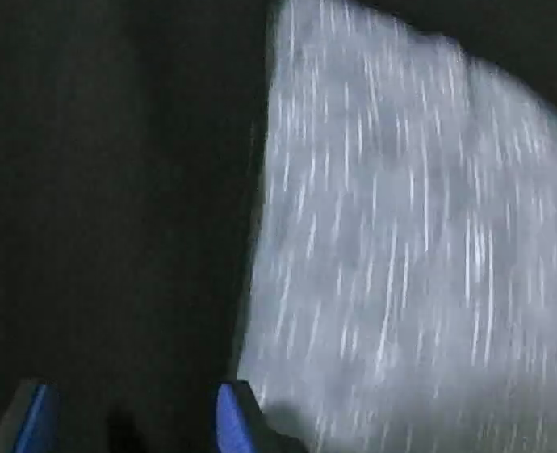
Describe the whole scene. The left side and the top right corner are almost black, while a grey-blue surface covered in pale, motion-blurred streaks fills most of the right side. Two dark gripper fingers with blue inner faces or edges poke in along the bottom. The image is too blurred to make out much detail.
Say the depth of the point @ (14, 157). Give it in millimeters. 181 mm.
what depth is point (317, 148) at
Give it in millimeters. Depth: 191 mm.
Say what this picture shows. It is a blurry view of a grey-blue, sheet-like surface with pale streaks beside a very dark area, with two blue-edged gripper fingers at the bottom.
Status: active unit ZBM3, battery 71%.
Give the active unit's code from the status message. The active unit's code is ZBM3.
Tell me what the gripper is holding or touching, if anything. Nothing can be seen held between the gripper's fingers, and it isn't clear whether they are touching anything.
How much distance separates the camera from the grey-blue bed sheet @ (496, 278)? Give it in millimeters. I'd estimate 163 mm.
